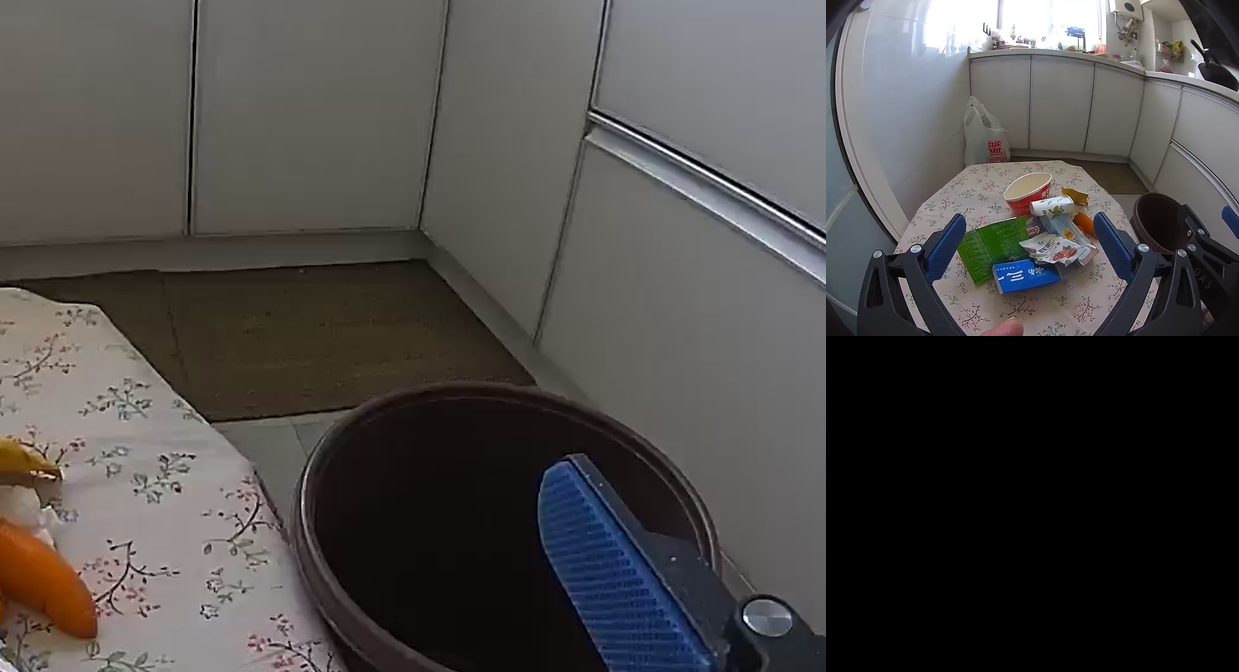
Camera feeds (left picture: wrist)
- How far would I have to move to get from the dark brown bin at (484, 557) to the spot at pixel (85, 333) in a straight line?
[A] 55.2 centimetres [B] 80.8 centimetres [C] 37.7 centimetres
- C
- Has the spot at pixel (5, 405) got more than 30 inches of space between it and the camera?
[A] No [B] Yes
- A
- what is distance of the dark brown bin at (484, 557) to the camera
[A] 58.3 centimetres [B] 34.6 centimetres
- A
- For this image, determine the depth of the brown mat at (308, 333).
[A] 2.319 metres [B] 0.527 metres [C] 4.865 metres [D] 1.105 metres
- D
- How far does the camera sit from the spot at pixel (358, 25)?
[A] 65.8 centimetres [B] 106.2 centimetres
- B
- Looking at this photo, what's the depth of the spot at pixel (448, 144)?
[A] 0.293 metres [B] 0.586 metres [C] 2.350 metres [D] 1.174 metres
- D
